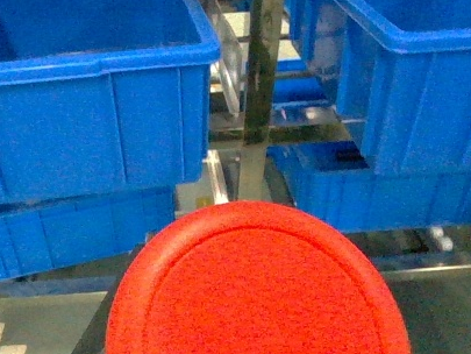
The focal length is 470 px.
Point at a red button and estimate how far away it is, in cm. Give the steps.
Position in the image: (258, 323)
Edges: (109, 313), (400, 313)
Size in pixels = 400 − 109 = 291 px
Physical size ≈ 4.1 cm
Distance from the camera = focal length × physical size / size in pixels = 470 × 4.1 / 291 = 6.6 cm
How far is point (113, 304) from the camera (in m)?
0.067
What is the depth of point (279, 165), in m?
1.183
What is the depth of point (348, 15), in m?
0.560
